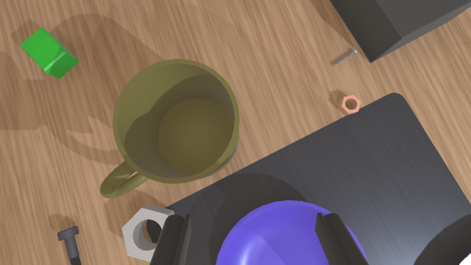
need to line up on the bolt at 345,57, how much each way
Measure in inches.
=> 3.9 to the right, 3.1 up
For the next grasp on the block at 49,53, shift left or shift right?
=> left
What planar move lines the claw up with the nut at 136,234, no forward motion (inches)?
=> 3.7 to the left, 2.2 down
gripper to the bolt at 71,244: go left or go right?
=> left
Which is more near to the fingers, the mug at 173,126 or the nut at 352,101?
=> mug
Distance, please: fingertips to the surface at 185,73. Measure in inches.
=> 4.2
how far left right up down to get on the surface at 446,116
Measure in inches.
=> 7.5 to the right, 1.1 up
